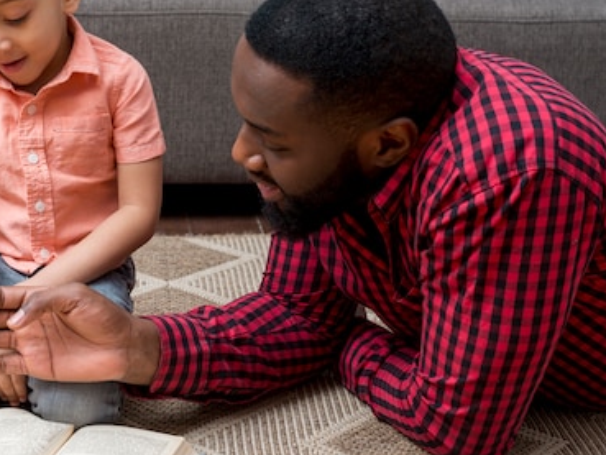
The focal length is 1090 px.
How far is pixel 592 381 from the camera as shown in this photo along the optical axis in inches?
50.1

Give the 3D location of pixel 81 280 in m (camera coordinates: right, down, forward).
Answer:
(-0.26, 0.06, 1.24)

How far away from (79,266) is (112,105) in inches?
8.0

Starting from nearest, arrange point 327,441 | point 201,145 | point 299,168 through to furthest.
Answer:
1. point 299,168
2. point 327,441
3. point 201,145

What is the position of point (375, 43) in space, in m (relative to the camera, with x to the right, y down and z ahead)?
(0.06, -0.16, 0.96)

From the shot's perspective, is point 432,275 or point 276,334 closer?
point 432,275

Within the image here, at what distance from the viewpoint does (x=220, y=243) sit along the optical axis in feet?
6.21

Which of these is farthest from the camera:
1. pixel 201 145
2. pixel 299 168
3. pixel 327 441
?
pixel 201 145

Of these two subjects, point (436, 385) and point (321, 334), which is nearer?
point (436, 385)

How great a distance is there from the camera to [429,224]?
1.05 meters

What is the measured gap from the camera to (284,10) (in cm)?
99

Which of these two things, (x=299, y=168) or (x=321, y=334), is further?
(x=321, y=334)

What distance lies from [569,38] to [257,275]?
0.78 meters

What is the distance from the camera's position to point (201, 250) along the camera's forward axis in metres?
1.85

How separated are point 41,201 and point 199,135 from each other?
0.74 metres

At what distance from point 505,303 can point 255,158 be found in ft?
0.89

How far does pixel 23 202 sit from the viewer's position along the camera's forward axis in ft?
4.29

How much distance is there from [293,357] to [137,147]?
0.31 m

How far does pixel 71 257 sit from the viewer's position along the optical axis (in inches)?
48.9

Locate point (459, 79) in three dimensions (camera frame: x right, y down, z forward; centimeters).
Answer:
(15, -14, 107)

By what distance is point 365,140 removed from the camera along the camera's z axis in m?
1.03

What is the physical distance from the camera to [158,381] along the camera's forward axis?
120 cm

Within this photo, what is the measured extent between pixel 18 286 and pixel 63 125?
23 centimetres
